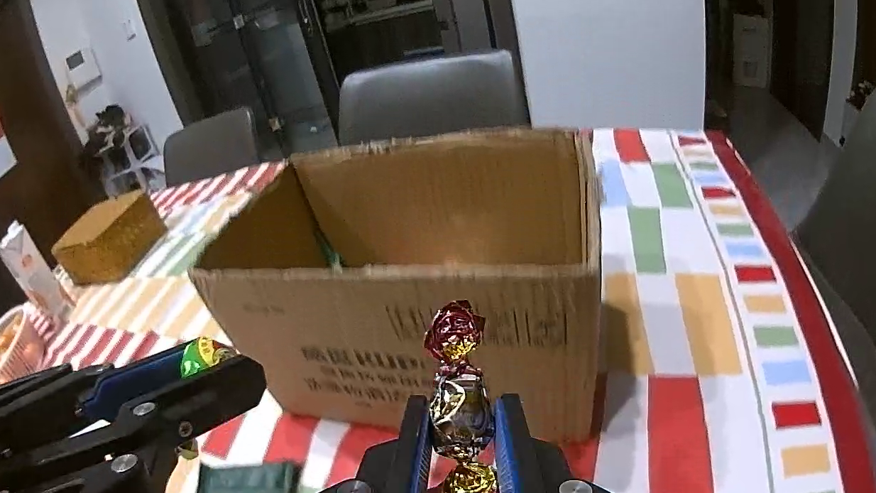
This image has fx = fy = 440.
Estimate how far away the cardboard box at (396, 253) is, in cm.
30.7
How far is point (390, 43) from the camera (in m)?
3.09
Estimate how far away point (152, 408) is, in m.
0.09
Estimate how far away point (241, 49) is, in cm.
148.6
